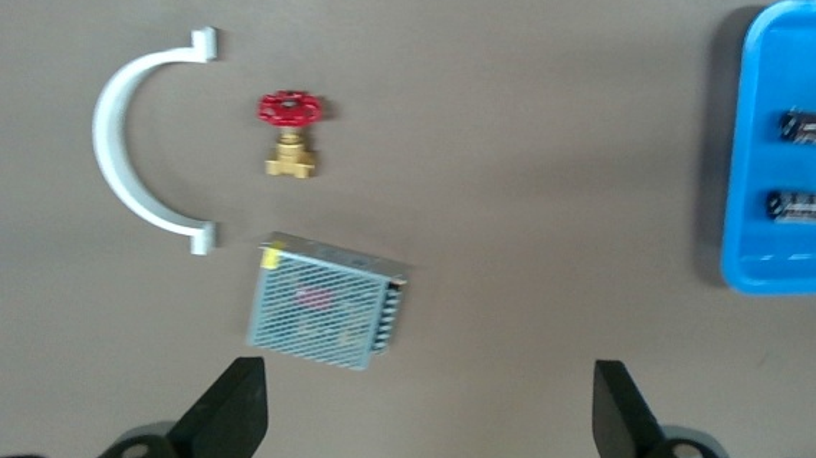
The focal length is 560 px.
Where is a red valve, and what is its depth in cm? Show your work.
Position in the image: (289, 108)
Endpoints: (259, 109), (321, 109)
Span in pixels = 321 - 259 = 62 px
True span ≈ 4.9 cm
Distance = focal length * true span / span in pixels = 560 * 4.9 / 62 = 44.3 cm
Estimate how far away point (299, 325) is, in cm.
51.0
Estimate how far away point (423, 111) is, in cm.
49.5
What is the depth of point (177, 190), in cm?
50.6
